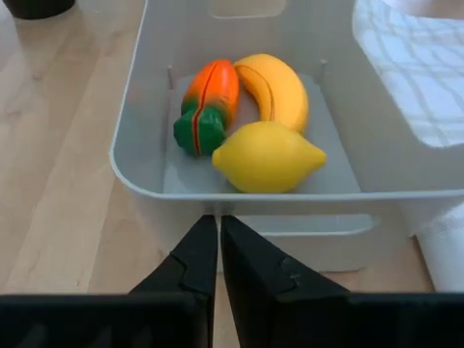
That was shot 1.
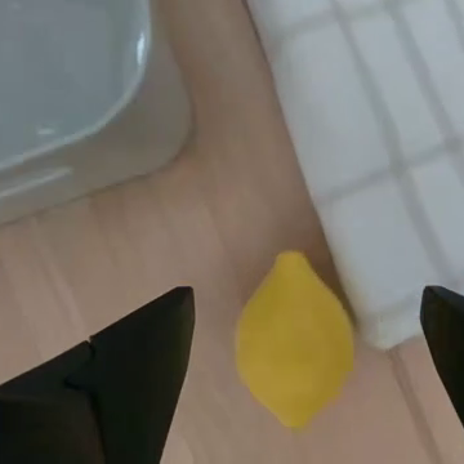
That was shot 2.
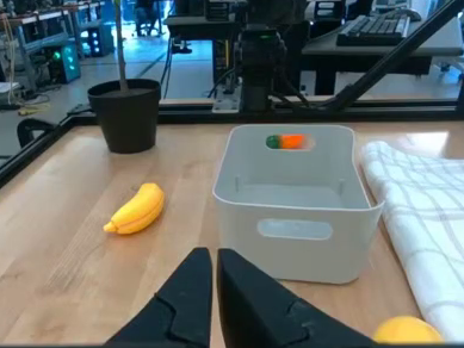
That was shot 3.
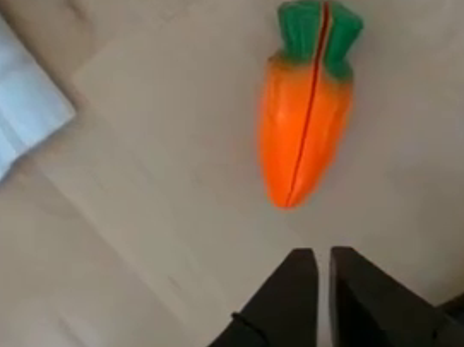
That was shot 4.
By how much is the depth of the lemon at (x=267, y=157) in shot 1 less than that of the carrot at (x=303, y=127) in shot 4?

4.5 cm

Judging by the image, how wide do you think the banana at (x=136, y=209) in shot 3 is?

3.7 cm

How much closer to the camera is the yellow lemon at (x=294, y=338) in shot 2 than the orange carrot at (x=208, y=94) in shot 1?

6.6 cm

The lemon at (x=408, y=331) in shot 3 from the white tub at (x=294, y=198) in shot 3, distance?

22.9 cm

